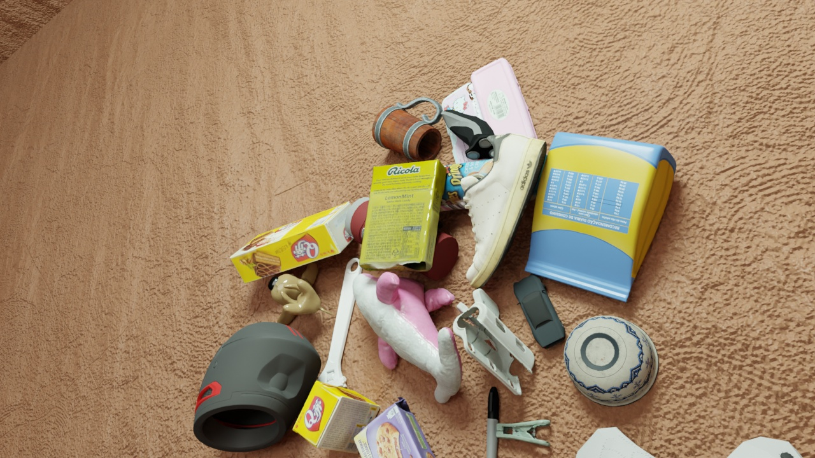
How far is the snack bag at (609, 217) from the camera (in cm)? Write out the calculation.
Edge pixels: (622, 140), (577, 288)
True span ≈ 21.5 cm
Apparent span = sqrt((622 - 577)^2 + (288 - 140)^2) = 155 px
Focal length ≈ 580 px
Depth = focal length * true span / apparent span = 580 * 21.5 / 155 = 80.5 cm
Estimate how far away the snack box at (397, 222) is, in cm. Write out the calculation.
Edge pixels: (409, 162), (393, 268)
True span ≈ 16.9 cm
Apparent span = sqrt((409 - 393)^2 + (268 - 162)^2) = 107 px
Depth = focal length * true span / apparent span = 580 * 16.9 / 107 = 91.6 cm
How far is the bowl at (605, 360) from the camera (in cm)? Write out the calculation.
Edge pixels: (563, 360), (658, 360)
True span ≈ 12.0 cm
Apparent span = 658 - 563 = 95 px
Depth = focal length * true span / apparent span = 580 * 12.0 / 95 = 73.3 cm
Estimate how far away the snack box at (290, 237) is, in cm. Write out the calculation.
Edge pixels: (229, 257), (352, 212)
True span ≈ 24.5 cm
Apparent span = sqrt((352 - 229)^2 + (257 - 212)^2) = 131 px
Depth = focal length * true span / apparent span = 580 * 24.5 / 131 = 108.5 cm
